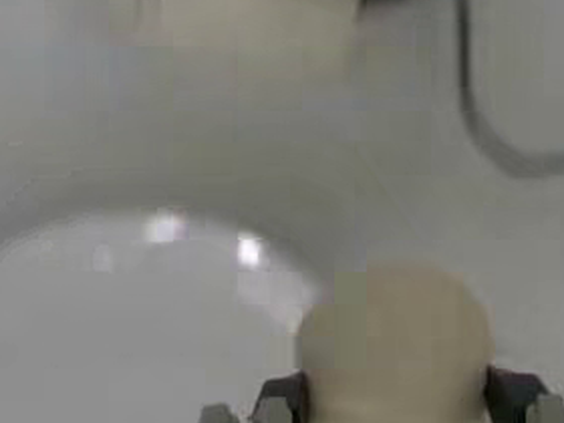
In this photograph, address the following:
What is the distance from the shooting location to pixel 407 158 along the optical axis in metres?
0.505

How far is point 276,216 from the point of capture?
0.479 m

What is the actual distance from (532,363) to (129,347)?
12.44 inches

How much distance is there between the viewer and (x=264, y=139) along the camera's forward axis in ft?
1.574

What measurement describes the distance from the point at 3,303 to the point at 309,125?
9.07 inches

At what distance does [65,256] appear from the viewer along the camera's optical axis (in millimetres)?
425

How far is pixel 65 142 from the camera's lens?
449 mm

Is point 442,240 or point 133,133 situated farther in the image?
point 442,240

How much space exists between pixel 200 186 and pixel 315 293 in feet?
0.352

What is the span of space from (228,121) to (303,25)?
19.7 centimetres

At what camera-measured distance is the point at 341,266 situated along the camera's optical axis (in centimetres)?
48.8

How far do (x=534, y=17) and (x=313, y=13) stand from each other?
1.093 feet

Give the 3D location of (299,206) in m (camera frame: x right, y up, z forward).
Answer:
(0.014, 0.004, 0.483)

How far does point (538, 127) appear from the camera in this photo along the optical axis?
21.04 inches

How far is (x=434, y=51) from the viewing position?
20.26 inches

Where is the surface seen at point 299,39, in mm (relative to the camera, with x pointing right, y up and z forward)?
(8, 72, 284)

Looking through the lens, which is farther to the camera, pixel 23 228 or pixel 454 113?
pixel 454 113

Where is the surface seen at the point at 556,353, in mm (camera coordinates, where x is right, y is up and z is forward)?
(231, -119, 529)

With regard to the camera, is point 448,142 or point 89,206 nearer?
point 89,206

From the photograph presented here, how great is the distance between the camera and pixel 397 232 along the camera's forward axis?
50.1 cm

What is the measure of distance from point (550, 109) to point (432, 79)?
113mm
